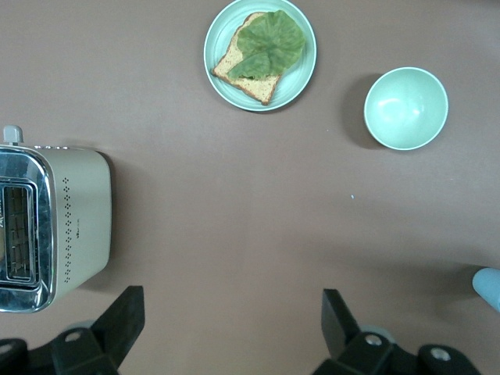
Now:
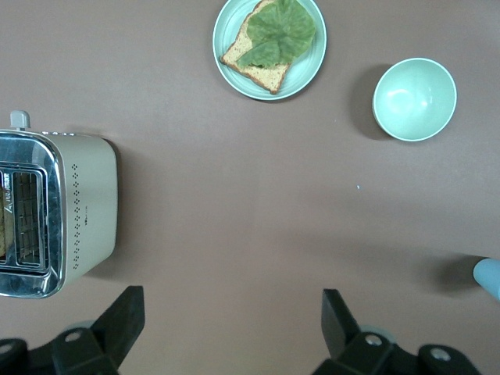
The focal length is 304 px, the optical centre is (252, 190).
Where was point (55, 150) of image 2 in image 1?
[46, 164]
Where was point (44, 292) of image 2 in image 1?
[37, 306]
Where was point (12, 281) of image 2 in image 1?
[3, 296]
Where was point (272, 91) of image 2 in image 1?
[263, 102]
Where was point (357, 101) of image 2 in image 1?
[349, 111]
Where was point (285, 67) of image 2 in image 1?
[276, 78]
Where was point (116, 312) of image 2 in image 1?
on the gripper
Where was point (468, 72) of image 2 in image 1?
[459, 80]
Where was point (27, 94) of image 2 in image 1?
[23, 109]
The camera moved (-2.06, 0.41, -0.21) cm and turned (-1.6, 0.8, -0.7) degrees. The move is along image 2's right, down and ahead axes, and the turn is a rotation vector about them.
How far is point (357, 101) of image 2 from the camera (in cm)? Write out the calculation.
Same point in image 1: (349, 111)
Lens distortion: small
Corrected for the turn = (349, 111) rotated by (1.6, -0.8, 0.7) degrees = (346, 103)
Shift in x = 346 - 357 = -11 px
Pixels from centre = 346 - 252 = 94 px
Depth = (focal length * move right - pixels from centre * move ahead) / shift = (304 * (-2.06) - 94 * (-0.21)) / (-11) = (-626.24 - (-19.74)) / (-11) = -606.5 / (-11) = 55.1 cm
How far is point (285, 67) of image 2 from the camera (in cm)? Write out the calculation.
Same point in image 1: (276, 78)
Lens distortion: small
Corrected for the turn = (276, 78) rotated by (1.6, -0.8, 0.7) degrees = (273, 69)
Shift in x = 273 - 285 = -12 px
Pixels from centre = 273 - 252 = 21 px
Depth = (focal length * move right - pixels from centre * move ahead) / shift = (304 * (-2.06) - 21 * (-0.21)) / (-12) = (-626.24 - (-4.41)) / (-12) = -621.83 / (-12) = 51.8 cm
